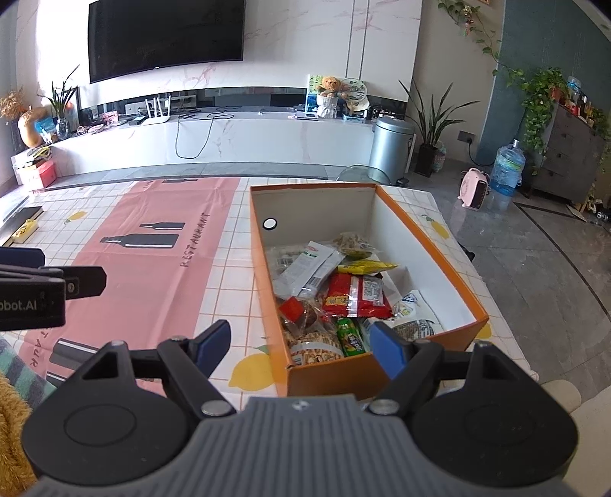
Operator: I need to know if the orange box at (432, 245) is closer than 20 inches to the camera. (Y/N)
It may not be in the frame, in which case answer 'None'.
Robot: Y.
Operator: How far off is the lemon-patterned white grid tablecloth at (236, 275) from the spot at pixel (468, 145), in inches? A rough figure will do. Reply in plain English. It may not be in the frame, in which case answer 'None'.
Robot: ~98 inches
